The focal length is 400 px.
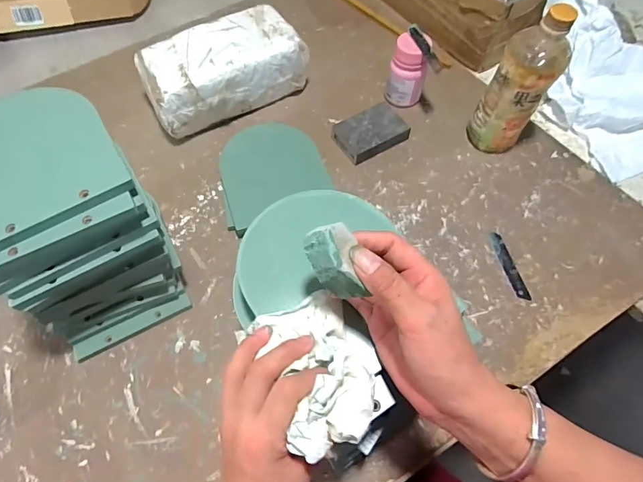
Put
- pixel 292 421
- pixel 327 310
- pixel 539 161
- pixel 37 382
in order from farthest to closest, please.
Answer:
pixel 539 161, pixel 37 382, pixel 327 310, pixel 292 421

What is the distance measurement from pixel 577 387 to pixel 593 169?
1.224 meters

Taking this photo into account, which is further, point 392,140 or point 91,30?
point 91,30

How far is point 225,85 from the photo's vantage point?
594 millimetres

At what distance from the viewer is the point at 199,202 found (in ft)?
1.936

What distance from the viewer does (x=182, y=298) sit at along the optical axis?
50.7cm

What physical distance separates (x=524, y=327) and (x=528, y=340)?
17 millimetres

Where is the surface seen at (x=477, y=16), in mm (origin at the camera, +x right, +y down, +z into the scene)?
(257, -374, 699)

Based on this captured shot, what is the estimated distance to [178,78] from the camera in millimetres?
567

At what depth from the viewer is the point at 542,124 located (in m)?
0.709

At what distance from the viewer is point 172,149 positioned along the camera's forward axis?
638 millimetres

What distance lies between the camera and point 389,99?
687 mm

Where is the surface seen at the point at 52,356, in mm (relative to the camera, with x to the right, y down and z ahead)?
(-336, 144, 476)

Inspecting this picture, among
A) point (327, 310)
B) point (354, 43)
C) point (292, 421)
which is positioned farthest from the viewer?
point (354, 43)

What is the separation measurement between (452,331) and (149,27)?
828mm

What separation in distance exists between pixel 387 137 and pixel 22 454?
24.58 inches

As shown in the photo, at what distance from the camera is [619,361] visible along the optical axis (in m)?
1.531

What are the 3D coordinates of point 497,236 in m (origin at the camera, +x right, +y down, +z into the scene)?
(0.237, -0.005, 0.572)

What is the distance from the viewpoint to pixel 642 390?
4.853ft

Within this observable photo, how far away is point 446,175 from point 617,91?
1.031 feet

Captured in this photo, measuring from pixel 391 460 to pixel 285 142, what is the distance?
42.9 centimetres

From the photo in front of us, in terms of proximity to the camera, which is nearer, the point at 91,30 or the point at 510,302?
the point at 510,302

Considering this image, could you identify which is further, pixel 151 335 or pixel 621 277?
pixel 621 277
